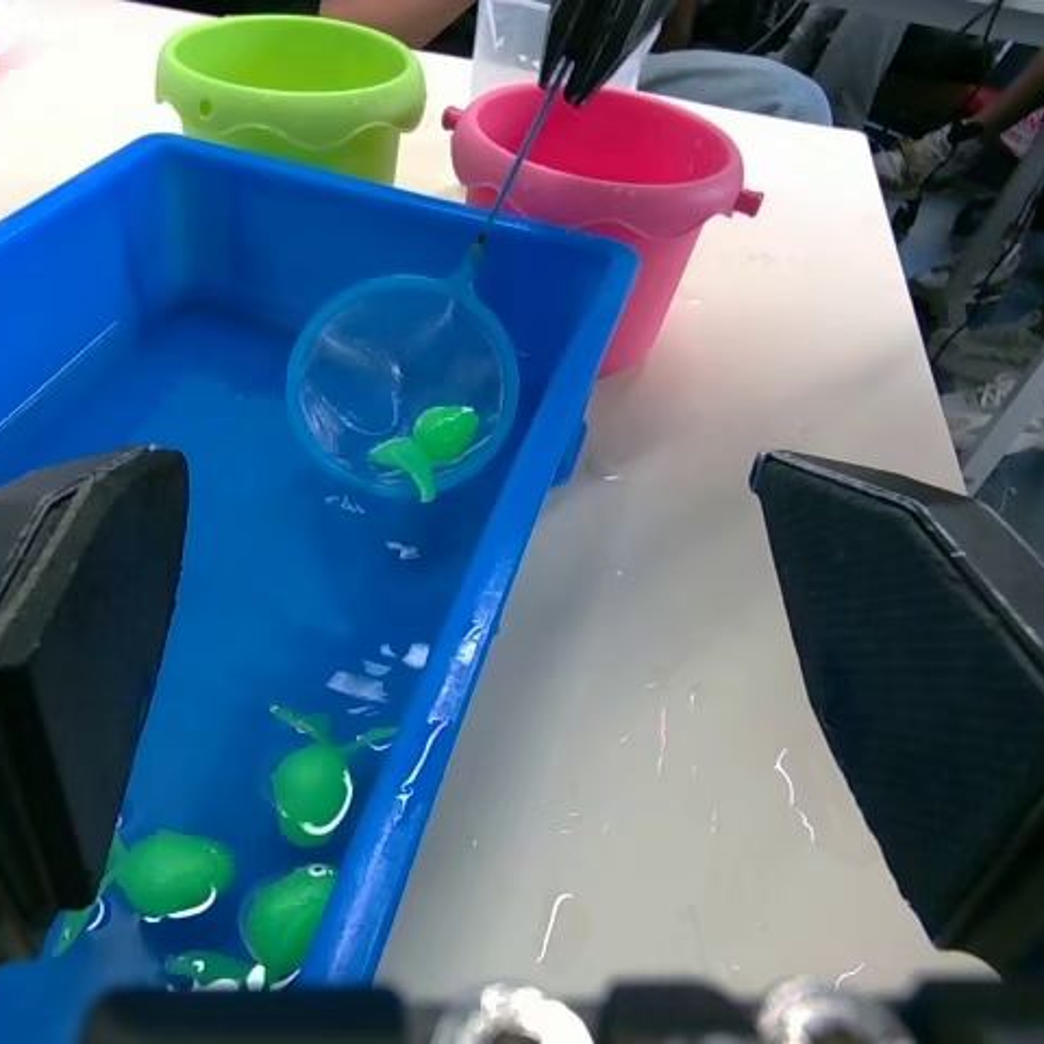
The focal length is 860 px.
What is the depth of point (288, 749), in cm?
21.5
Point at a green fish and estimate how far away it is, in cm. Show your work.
Pixel: (312, 781)
Endpoints: (310, 844), (330, 739)
Span in pixels = sqrt((330 - 310)^2 + (844 - 739)^2) = 107 px
Actual span ≈ 2.6 cm
Depth = focal length * actual span / span in pixels = 860 * 2.6 / 107 = 20.9 cm
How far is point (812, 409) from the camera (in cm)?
37.3
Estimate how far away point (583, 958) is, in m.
0.196
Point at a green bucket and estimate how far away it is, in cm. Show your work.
Pixel: (331, 107)
Endpoints: (162, 54), (420, 115)
Span in pixels = sqrt((420 - 162)^2 + (115 - 54)^2) = 265 px
Actual span ≈ 10.7 cm
Depth = focal length * actual span / span in pixels = 860 * 10.7 / 265 = 34.7 cm
